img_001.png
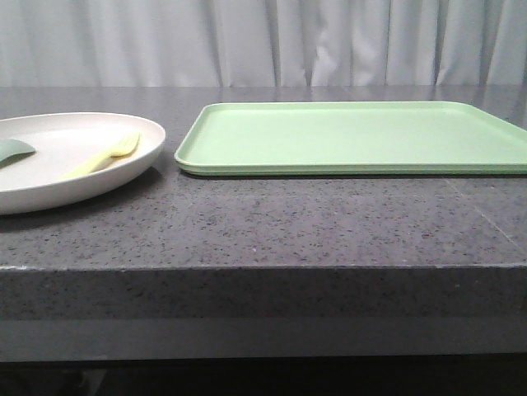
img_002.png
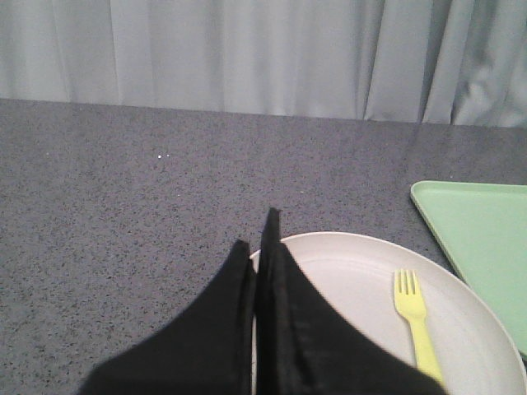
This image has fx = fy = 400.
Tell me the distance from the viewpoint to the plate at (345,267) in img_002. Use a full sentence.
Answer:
The plate at (345,267) in img_002 sits 0.393m from the camera.
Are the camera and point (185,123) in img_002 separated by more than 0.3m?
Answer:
yes
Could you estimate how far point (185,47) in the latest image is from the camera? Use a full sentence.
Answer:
The photo places point (185,47) in the latest image at a depth of 0.681m.
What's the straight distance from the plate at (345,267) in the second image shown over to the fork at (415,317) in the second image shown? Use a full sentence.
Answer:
distance from the plate at (345,267) in the second image shown to the fork at (415,317) in the second image shown is roughly 0.076m
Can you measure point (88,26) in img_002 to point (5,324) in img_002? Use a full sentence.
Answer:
The distance of point (88,26) in img_002 from point (5,324) in img_002 is about 0.499m.
